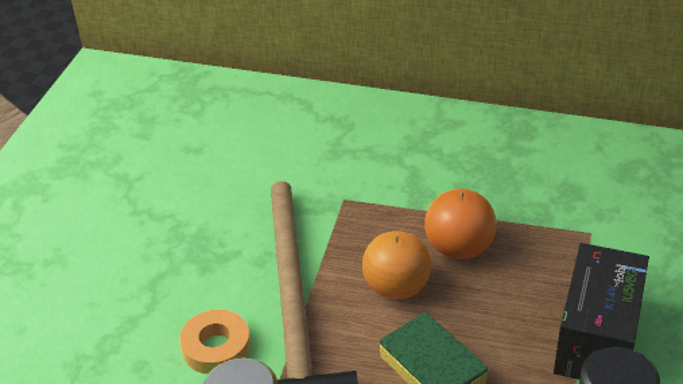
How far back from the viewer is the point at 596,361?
92.1cm

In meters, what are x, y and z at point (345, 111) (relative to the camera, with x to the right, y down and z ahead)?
(0.005, -0.105, 1.399)

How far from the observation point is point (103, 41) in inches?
60.56

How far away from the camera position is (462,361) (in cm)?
104.9

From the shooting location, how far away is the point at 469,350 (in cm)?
105.9

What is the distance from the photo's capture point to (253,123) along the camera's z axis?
138.7cm

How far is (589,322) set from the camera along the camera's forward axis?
101.9cm

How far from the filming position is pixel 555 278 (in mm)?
1162

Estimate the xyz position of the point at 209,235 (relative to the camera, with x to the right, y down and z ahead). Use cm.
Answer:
(-15.2, 5.0, 123.5)

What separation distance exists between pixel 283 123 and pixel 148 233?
247 millimetres

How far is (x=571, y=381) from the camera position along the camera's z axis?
1057mm

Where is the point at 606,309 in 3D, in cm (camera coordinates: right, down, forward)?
(25.6, 11.3, 103.1)

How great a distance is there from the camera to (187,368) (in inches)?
42.96
